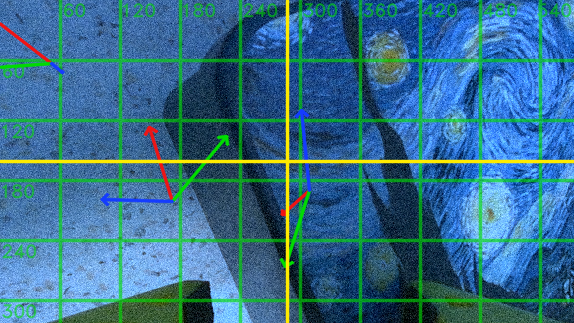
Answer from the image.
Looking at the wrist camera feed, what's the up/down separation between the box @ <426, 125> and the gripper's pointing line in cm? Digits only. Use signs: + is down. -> -4.1
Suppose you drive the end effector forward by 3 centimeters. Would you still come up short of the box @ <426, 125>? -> No.
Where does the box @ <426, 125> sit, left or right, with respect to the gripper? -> right
